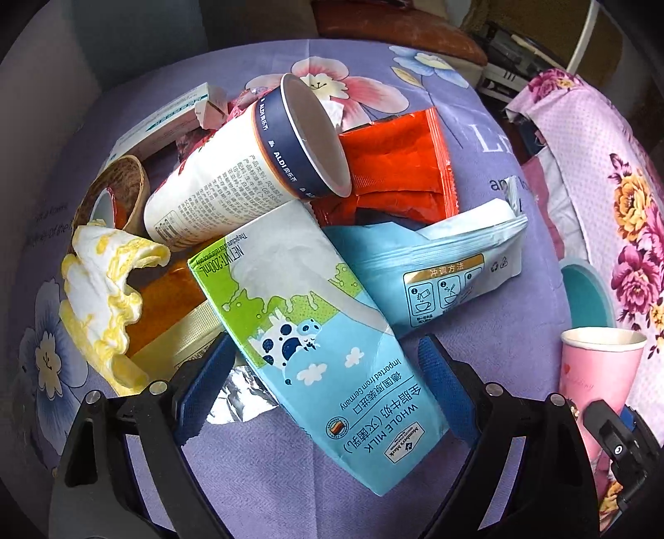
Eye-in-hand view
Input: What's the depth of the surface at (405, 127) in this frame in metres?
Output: 0.129 m
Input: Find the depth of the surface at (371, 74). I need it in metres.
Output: 0.225 m
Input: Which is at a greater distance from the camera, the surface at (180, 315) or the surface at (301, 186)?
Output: the surface at (180, 315)
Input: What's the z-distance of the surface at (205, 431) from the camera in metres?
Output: 0.112 m
